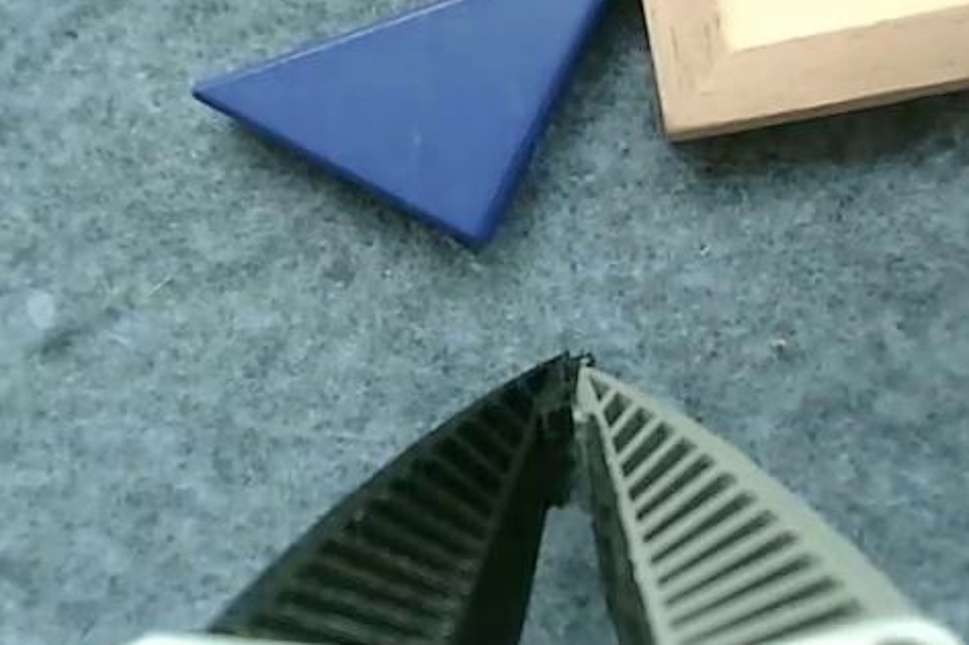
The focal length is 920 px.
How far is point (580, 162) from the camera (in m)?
0.136
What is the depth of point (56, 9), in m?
0.145
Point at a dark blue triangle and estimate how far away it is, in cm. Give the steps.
Pixel: (427, 105)
Edge pixels: (410, 13), (489, 240)
Size in pixels = sqrt((489 - 410)**2 + (240 - 13)**2) = 240 px
True size ~ 3.3 cm
Depth = focal length * true size / size in pixels = 920 * 3.3 / 240 = 12.7 cm
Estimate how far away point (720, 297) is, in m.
0.133
